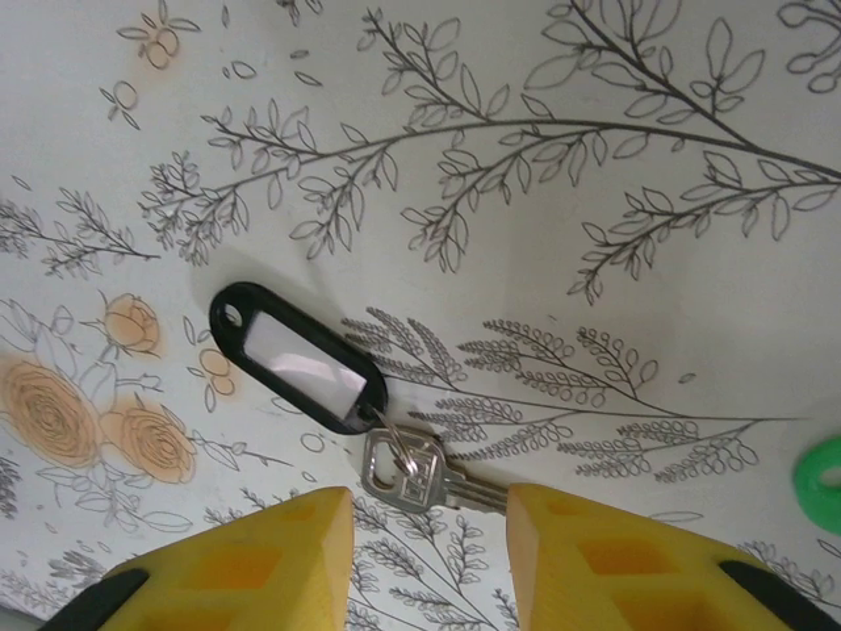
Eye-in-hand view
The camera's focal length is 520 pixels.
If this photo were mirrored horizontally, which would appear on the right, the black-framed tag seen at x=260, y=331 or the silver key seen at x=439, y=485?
the black-framed tag
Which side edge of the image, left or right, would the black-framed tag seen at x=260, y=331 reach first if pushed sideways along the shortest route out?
left
